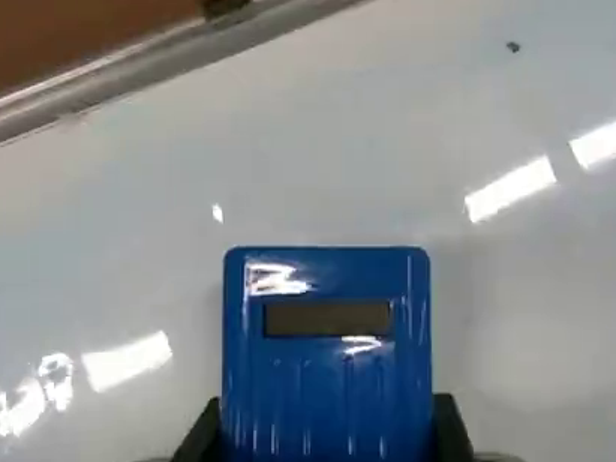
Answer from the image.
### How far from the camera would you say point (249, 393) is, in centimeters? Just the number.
13

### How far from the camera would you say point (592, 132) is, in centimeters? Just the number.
17

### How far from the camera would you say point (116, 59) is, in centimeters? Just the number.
19

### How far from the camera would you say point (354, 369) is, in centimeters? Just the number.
13

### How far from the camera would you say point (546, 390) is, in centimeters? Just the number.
16

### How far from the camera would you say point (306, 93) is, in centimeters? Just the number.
19

